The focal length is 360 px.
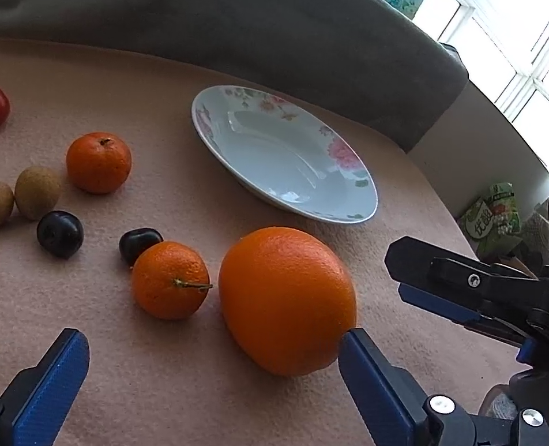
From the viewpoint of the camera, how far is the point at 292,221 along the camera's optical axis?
276 mm

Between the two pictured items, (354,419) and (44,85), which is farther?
(44,85)

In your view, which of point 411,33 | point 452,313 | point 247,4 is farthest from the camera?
point 411,33

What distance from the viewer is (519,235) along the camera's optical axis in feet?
2.39

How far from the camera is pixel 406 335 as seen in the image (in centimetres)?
24.7

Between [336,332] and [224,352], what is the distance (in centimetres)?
5.7

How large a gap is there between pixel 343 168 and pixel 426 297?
0.22 meters

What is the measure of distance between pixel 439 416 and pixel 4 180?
230mm

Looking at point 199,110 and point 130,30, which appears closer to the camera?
point 199,110

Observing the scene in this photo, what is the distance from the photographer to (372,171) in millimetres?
426

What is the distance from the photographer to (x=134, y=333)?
149 mm

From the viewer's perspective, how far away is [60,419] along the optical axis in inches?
2.91

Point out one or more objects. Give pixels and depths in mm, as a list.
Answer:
- mandarin [170, 278]: 148 mm
- dark plum [139, 244]: 168 mm
- plate [342, 203]: 300 mm
- big orange [288, 299]: 148 mm

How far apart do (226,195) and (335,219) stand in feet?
0.26

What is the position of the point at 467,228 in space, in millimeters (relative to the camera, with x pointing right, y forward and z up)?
(486, 794, -10)

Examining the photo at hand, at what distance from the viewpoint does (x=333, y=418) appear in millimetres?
170

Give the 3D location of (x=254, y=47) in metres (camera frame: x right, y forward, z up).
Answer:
(-0.016, 0.358, 0.193)

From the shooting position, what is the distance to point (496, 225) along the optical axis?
0.72 m
